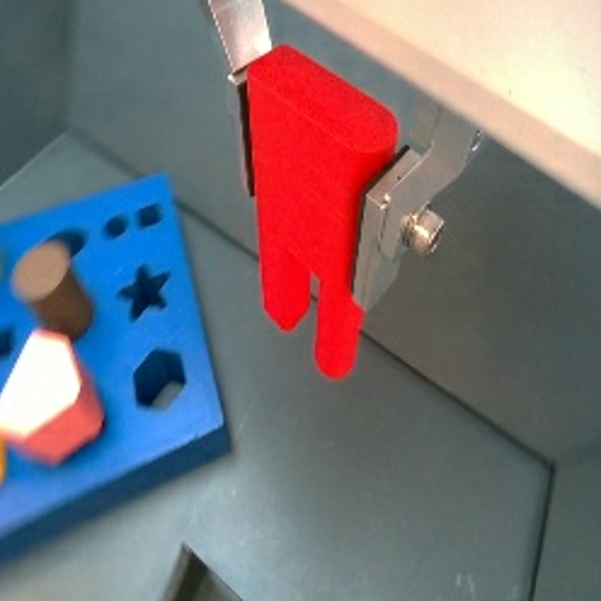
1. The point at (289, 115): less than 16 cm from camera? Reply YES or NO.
YES
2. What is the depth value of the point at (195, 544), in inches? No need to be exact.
12
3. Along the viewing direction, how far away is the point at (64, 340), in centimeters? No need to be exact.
26
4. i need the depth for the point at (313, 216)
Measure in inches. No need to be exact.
5
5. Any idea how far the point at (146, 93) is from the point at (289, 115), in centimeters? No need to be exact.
40
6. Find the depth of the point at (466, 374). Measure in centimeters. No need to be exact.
35
